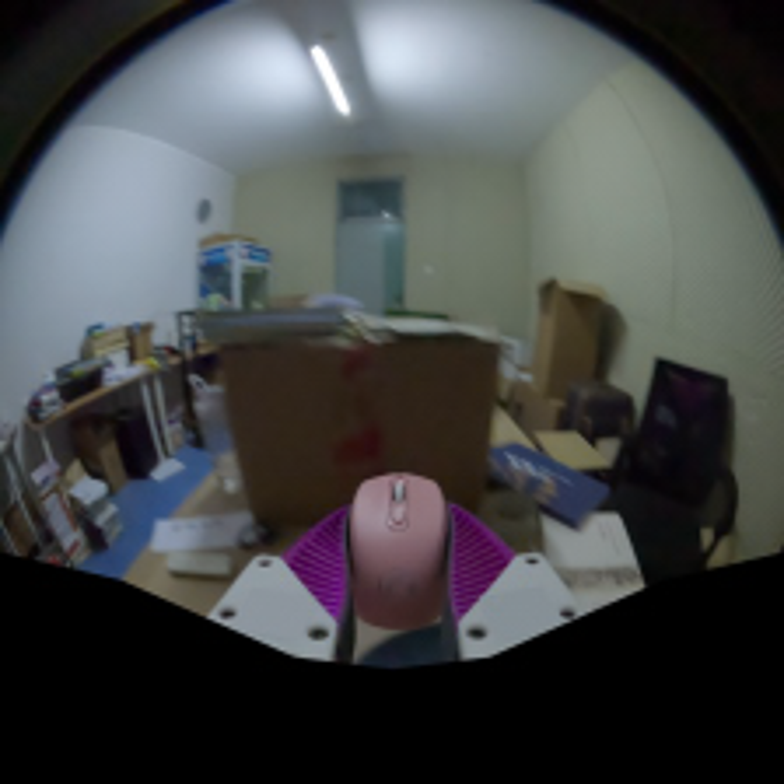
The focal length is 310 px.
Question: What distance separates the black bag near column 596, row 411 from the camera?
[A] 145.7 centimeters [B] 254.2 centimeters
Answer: [A] 145.7 centimeters

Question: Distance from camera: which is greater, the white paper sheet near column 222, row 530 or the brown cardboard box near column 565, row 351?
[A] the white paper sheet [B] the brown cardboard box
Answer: [B] the brown cardboard box

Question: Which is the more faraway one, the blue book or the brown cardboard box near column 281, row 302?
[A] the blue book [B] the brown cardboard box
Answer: [B] the brown cardboard box

